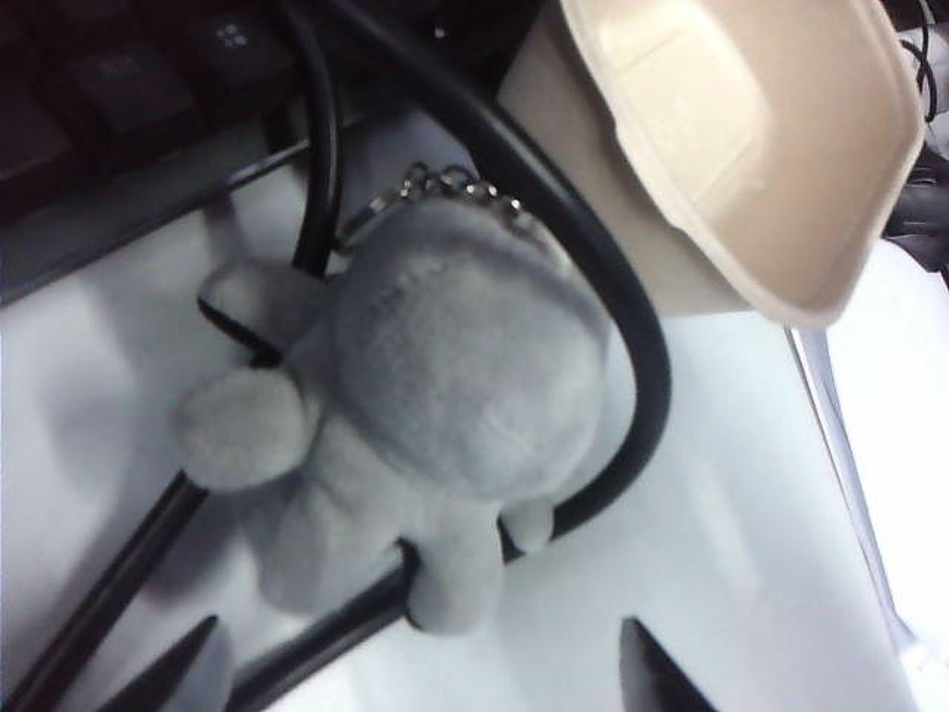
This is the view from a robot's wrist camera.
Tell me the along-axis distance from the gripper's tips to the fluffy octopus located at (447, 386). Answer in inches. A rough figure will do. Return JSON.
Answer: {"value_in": 1}
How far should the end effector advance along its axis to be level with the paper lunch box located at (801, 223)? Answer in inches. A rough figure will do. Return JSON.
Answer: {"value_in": 6}
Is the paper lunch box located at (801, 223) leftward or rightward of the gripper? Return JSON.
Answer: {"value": "right"}
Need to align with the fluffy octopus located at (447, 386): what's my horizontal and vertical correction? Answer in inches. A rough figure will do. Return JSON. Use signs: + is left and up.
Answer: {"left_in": 0, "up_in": 1}
